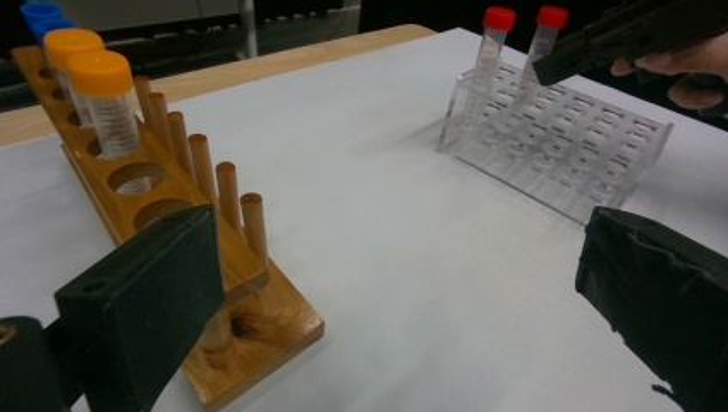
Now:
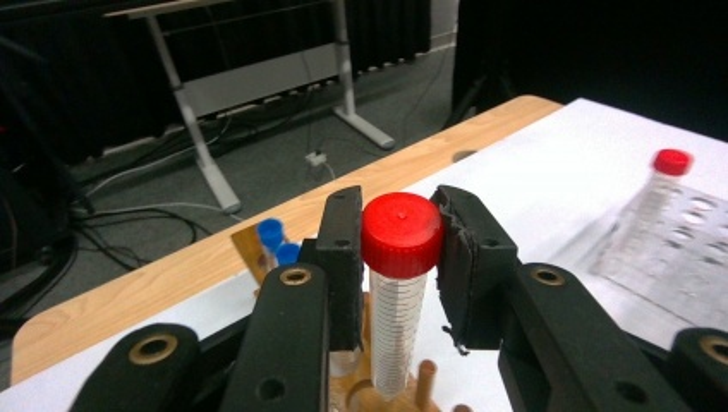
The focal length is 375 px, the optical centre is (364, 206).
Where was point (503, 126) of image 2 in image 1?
[385, 44]
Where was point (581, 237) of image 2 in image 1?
[434, 125]
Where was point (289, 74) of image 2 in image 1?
[181, 3]
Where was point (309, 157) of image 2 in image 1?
hidden
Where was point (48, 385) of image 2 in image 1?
out of view
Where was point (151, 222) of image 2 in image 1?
out of view
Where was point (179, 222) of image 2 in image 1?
hidden
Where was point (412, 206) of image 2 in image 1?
moved
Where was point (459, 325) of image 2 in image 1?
on the gripper
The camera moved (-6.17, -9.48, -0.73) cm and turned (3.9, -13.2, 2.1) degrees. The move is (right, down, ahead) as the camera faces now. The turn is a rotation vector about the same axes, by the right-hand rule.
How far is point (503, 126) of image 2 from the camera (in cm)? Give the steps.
Same point in image 1: (385, 44)
Lens distortion: small
With the camera's turn undone = (385, 44) rotated by (-3.9, 13.2, -2.1) degrees = (467, 66)
Shift in y = 66 - 126 = -60 px
Pixels from centre = 66 - 206 = -140 px
Depth = (focal length × move down - pixels from centre × move ahead) / shift = (375 × (-9.48) - (-140) × (-0.73)) / (-60) = (-3555 - 102.2) / (-60) = -3657.2 / (-60) = 61.0 cm
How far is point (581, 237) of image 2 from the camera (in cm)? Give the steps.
Same point in image 1: (434, 125)
Lens distortion: small
With the camera's turn undone = (434, 125) rotated by (-3.9, 13.2, -2.1) degrees = (525, 142)
Shift in y = 142 - 237 = -95 px
Pixels from centre = 142 - 206 = -64 px
Depth = (focal length × move down - pixels from centre × move ahead) / shift = (375 × (-9.48) - (-64) × (-0.73)) / (-95) = (-3555 - 46.72) / (-95) = -3601.72 / (-95) = 37.9 cm
